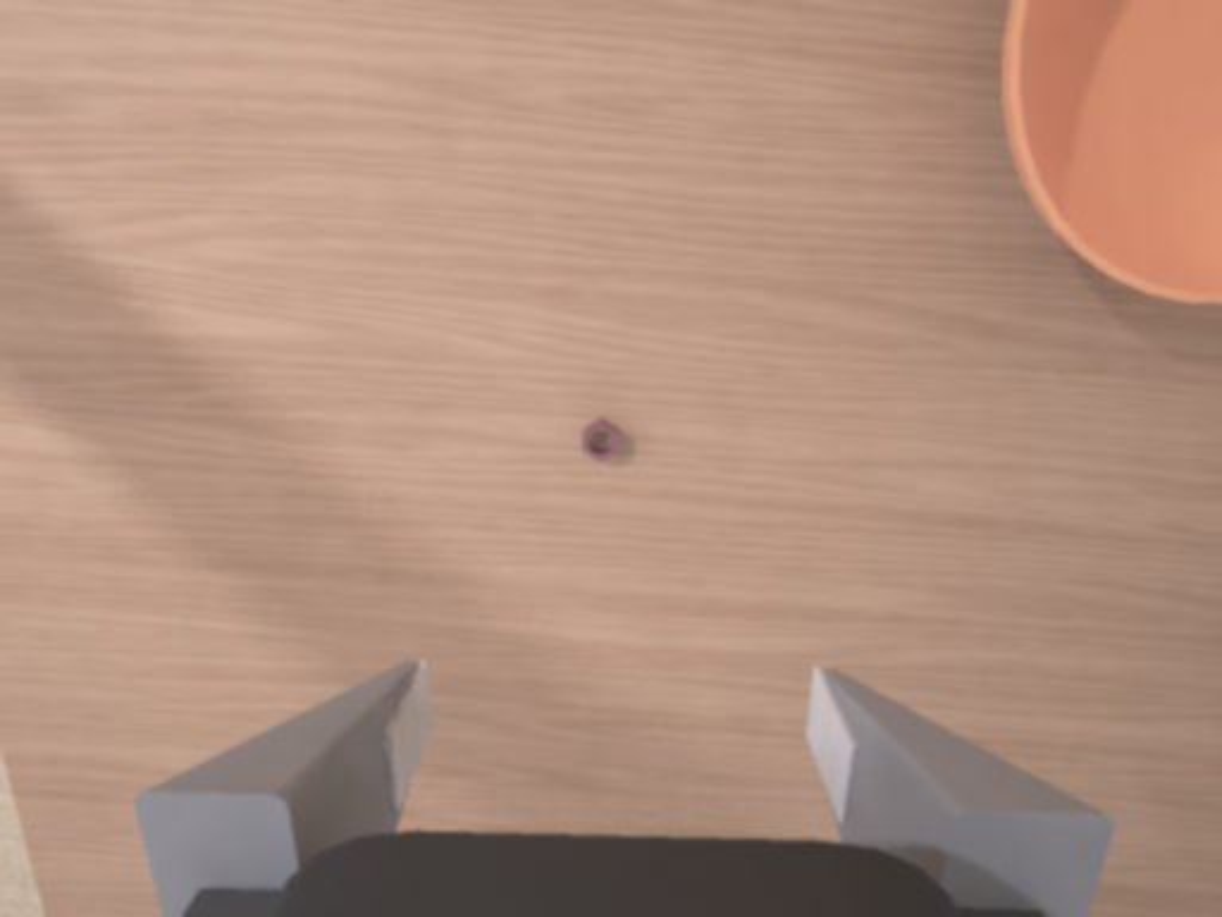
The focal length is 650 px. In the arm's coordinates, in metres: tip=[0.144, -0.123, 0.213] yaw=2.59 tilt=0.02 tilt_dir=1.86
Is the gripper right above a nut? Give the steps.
Nut: pixel (593, 450)
Going straight down, the gripper lands at: (616, 433)
Error right in the image ≈ -0.011 m
Error up in the image ≈ -0.009 m
Image right, in the arm's axes = (cos(yaw), sin(yaw)) = (cos(2.59), sin(2.59)) = (-0.852, 0.524)
Image up, in the arm's axes = (-sin(yaw), cos(yaw)) = (-0.524, -0.852)
Move = error right × image right + error up × image up = -0.011 × (-0.852, 0.524) + (-0.009) × (-0.524, -0.852) = (0.014, 0.002) m
Goal = tip + move = (0.144, -0.123) + (0.014, 0.002) = (0.158, -0.121) m
Distance to move = √(0.014² + 0.002²) = 0.014 m
Lined up (within 0.02 m)? 0.014 < 0.02, so yes
